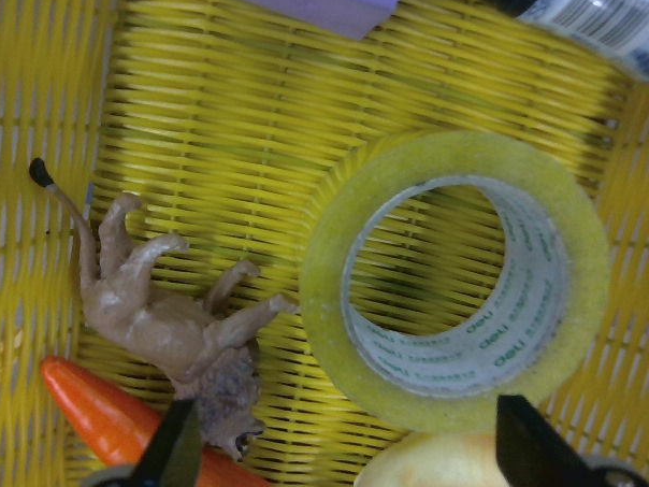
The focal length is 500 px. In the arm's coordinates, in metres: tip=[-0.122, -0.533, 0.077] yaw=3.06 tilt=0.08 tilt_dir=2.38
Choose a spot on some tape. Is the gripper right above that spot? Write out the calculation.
Tape: at (440, 382)
Where the gripper would land: (337, 382)
Gap right in the image ≈ 0.040 m
Gap up in the image ≈ -0.006 m
Image right, in the arm's axes = (cos(yaw), sin(yaw)) = (cos(3.06), sin(3.06)) = (-0.997, 0.082)
Image up, in the arm's axes = (-sin(yaw), cos(yaw)) = (-0.082, -0.997)
Move = gap right × image right + gap up × image up = 0.040 × (-0.997, 0.082) + (-0.006) × (-0.082, -0.997) = (-0.039, 0.009) m
Target = tip + move = (-0.122, -0.533) + (-0.039, 0.009) = (-0.161, -0.524) m
Length of the move = √((-0.039)² + 0.009²) = 0.040 m
Lined up (within 0.02 m)? 0.040 ≥ 0.02, so no
